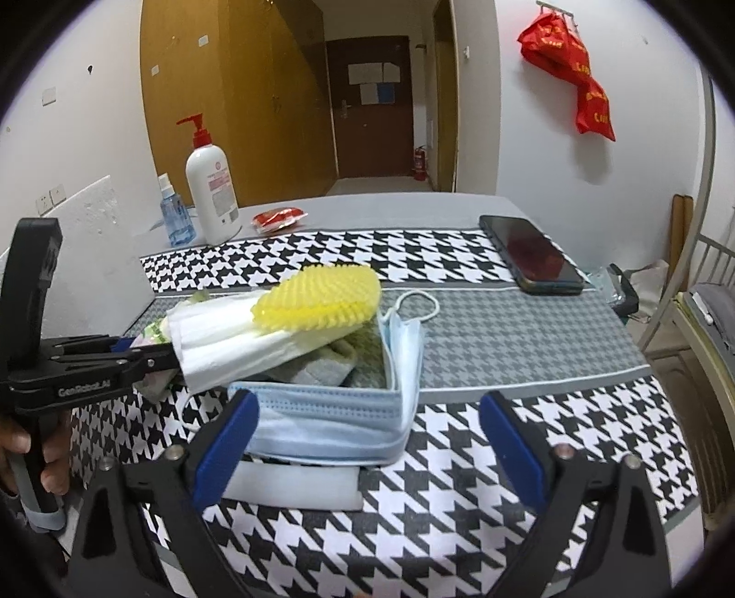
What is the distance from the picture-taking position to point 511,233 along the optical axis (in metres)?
0.297

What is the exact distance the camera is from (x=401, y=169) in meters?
3.400

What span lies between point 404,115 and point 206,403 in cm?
380.1

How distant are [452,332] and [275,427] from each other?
0.446 ft

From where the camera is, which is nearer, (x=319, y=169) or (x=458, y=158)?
(x=458, y=158)

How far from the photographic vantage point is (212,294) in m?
0.262

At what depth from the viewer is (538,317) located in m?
0.202

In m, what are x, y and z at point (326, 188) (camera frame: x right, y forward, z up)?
(-0.482, 3.015, 1.437)

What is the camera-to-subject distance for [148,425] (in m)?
0.144

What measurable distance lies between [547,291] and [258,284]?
279 millimetres

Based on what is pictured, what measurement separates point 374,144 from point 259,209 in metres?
3.418

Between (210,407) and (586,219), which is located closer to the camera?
(210,407)

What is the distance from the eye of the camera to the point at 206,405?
6.33 inches

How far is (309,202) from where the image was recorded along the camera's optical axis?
1.498 feet

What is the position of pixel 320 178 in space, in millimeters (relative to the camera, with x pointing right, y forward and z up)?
(-507, 2760, 1445)

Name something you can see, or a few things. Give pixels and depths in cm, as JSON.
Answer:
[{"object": "red packet", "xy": [278, 216], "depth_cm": 34.8}, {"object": "small blue spray bottle", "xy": [173, 221], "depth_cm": 36.7}, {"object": "black phone", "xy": [533, 255], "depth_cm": 25.5}, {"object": "lotion pump bottle", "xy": [212, 193], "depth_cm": 31.7}, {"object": "white foam block", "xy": [294, 481], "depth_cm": 11.4}]

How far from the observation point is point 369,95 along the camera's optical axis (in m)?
2.762
